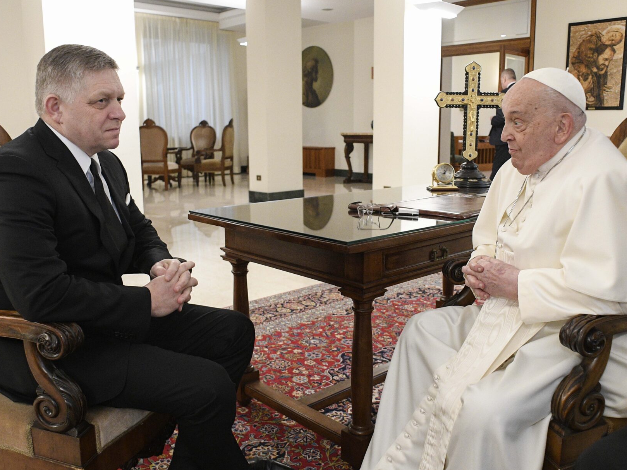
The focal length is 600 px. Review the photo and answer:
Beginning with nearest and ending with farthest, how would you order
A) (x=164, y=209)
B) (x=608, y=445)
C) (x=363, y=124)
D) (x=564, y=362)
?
1. (x=608, y=445)
2. (x=564, y=362)
3. (x=164, y=209)
4. (x=363, y=124)

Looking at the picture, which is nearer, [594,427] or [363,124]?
[594,427]

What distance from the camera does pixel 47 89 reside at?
1713 mm

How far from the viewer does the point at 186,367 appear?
1.67 metres

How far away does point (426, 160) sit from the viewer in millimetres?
7817

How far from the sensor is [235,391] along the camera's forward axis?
1.77 meters

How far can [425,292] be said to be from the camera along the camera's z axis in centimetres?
451

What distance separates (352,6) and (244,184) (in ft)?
13.4

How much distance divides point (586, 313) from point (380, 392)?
147cm

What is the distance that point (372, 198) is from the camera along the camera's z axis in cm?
297

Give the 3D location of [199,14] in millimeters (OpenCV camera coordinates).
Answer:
(-2472, -4796, 13157)

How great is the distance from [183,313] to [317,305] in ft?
7.29

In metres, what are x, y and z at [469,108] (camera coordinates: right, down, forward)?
(0.87, -0.70, 3.37)

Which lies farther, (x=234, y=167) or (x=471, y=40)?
(x=234, y=167)

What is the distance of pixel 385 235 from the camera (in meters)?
2.05

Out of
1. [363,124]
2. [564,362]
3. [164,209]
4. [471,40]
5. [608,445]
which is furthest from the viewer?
[363,124]

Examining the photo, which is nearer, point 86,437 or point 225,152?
point 86,437

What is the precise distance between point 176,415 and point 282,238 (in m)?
0.75

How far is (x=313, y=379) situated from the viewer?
304 centimetres

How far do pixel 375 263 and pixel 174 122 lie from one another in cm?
1232

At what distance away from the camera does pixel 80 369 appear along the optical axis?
1588 mm

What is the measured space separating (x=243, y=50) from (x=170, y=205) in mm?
7024

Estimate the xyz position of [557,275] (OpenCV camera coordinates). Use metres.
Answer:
(0.67, 0.11, 1.64)
